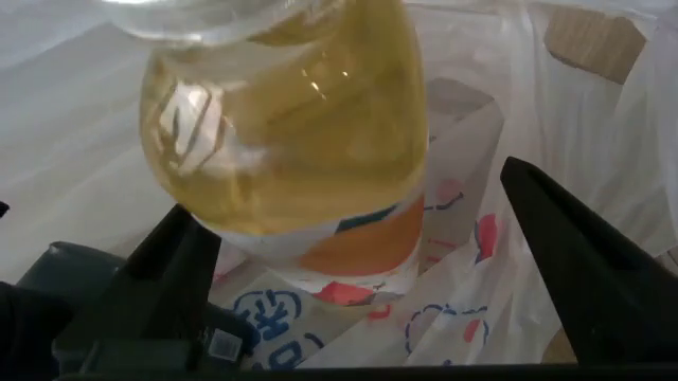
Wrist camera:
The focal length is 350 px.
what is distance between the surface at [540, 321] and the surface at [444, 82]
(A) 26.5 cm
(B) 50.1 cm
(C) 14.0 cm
(C)
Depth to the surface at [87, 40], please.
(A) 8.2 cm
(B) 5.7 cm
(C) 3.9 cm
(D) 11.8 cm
(D)
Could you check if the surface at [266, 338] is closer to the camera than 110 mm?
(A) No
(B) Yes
(A)
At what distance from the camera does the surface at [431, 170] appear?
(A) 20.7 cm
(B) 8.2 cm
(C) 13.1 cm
(A)
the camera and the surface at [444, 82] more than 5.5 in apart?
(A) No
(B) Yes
(B)
